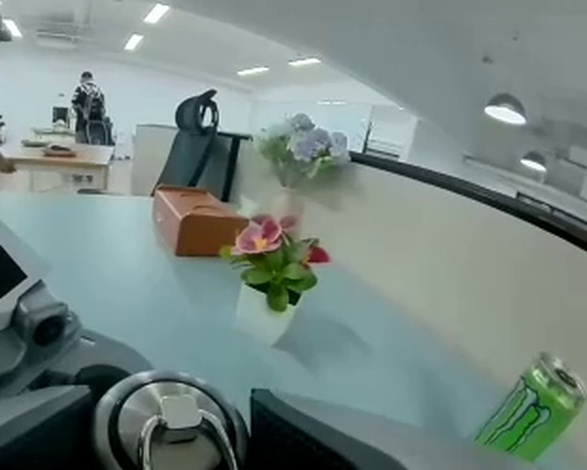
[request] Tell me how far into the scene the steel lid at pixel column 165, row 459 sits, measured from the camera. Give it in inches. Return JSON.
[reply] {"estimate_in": 2.8}
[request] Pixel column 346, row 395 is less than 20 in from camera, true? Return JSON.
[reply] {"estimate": true}
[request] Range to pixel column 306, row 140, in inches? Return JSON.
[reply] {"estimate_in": 26.6}
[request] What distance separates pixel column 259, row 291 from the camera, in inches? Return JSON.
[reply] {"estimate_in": 12.6}
